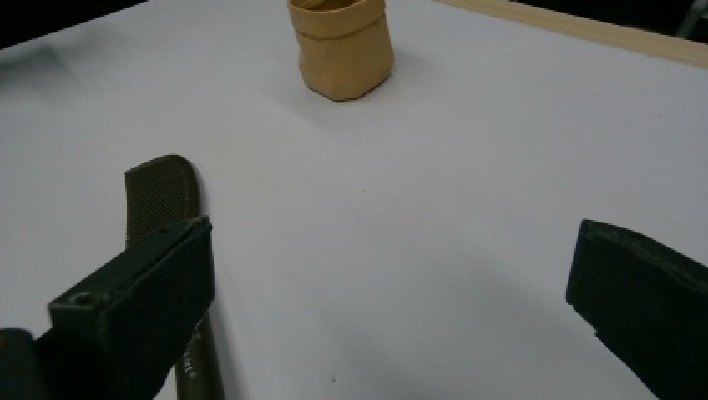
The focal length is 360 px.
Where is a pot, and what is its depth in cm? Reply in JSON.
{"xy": [343, 45], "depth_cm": 27.7}
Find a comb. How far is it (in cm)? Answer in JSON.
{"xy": [162, 194], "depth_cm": 25.6}
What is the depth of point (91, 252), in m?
0.24
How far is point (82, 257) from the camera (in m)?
0.23
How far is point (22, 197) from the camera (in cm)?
27.7
